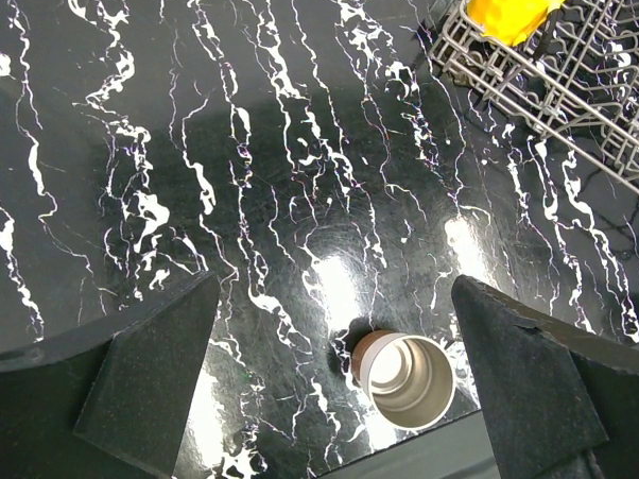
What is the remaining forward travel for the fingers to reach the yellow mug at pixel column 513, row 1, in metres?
Estimated 0.376 metres.
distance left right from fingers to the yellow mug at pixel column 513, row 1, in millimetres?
Roughly 179 millimetres right.
